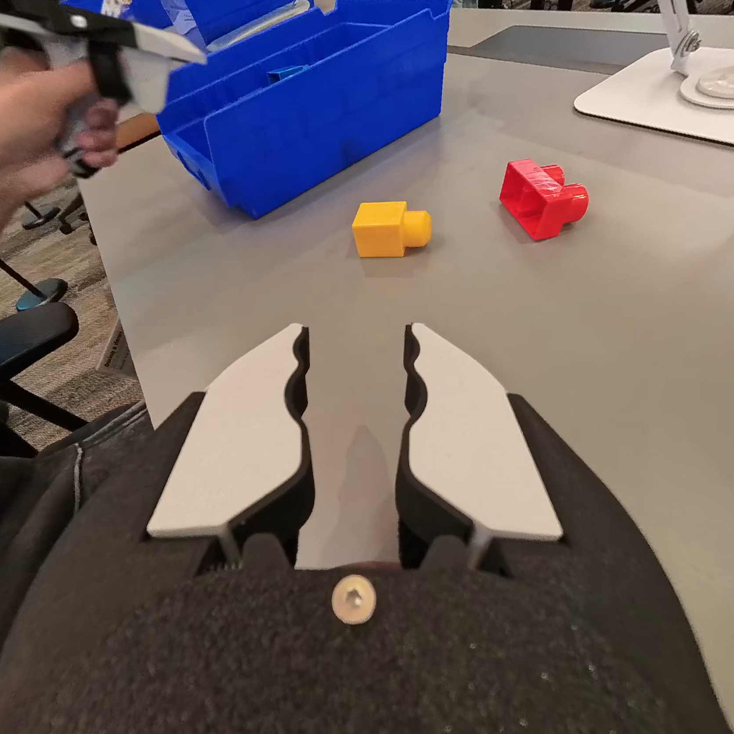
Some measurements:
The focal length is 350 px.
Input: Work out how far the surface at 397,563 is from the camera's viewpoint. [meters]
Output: 0.169 meters.
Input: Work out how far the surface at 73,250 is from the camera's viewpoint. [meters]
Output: 1.944 meters.
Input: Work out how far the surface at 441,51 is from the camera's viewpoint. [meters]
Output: 0.364 meters.
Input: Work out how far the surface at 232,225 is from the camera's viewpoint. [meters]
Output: 0.372 meters.
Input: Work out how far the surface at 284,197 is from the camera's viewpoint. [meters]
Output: 0.368 meters.
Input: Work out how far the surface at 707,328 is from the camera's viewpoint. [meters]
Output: 0.204 meters.
